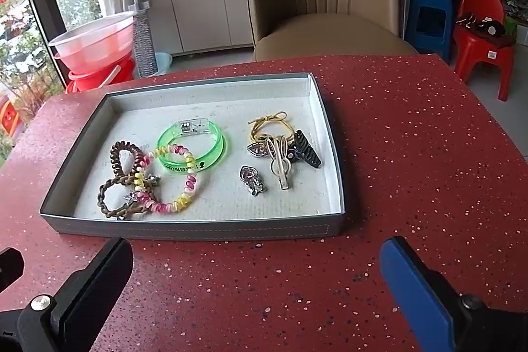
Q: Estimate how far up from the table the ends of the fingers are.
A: Approximately 0.105 metres.
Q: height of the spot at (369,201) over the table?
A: Approximately 0.000 metres.
